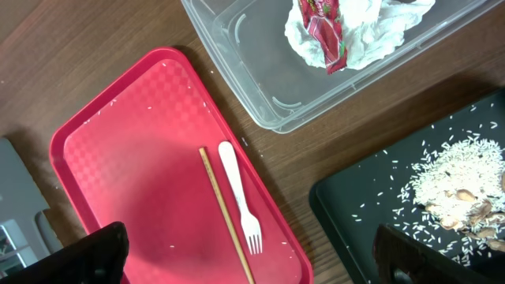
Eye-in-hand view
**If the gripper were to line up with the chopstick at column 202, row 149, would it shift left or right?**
left

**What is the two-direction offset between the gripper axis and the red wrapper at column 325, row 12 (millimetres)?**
86 millimeters to the right; 85 millimeters up

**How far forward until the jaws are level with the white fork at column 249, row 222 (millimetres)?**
206 millimeters

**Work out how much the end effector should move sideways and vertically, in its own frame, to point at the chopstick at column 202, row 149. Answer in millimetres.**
71 millimeters to the left; 95 millimeters down

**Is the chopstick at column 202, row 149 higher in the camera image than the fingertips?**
yes

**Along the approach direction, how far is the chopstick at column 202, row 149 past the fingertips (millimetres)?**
262 millimeters

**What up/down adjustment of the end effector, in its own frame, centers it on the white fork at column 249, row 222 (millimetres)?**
179 millimeters down

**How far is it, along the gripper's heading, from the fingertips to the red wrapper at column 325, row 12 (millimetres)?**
261 millimeters

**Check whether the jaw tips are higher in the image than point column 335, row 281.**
yes

